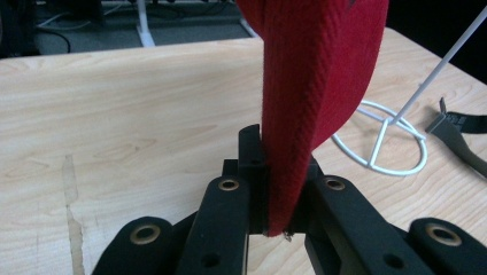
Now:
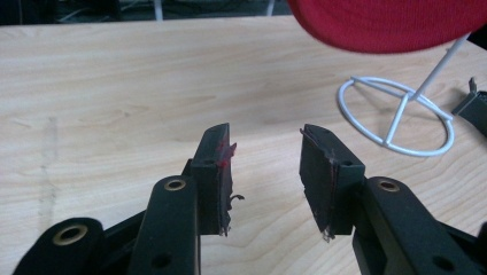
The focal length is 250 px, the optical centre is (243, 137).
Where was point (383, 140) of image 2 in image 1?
[367, 161]
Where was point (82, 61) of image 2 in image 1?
[87, 93]
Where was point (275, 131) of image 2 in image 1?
hidden
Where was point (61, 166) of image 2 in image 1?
[83, 204]
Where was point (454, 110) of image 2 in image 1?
[427, 128]
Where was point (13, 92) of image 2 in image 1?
[26, 130]
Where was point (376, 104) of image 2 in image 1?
[360, 126]
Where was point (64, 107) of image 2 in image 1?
[78, 143]
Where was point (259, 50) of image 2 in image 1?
[252, 75]
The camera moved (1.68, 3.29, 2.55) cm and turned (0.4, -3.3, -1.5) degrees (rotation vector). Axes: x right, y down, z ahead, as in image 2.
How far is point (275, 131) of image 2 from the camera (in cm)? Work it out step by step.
In image 1: hidden, so can't triangulate
Depth by eye ≈ 25.4 cm
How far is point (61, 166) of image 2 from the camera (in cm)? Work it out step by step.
In image 1: (83, 204)
Lens distortion: small
With the camera's turn undone = (83, 204) rotated by (-0.4, 3.3, 1.5) degrees = (101, 200)
Disparity in x = 101 − 61 = 40 px
Pixels from centre = 101 − 243 = -142 px
Depth = (focal length × move right − pixels from centre × move ahead) ÷ disparity = (250 × 1.68 − (-142) × 2.55) ÷ 40 = (420 − (-362.1)) ÷ 40 = 782.1 ÷ 40 = 19.6 cm
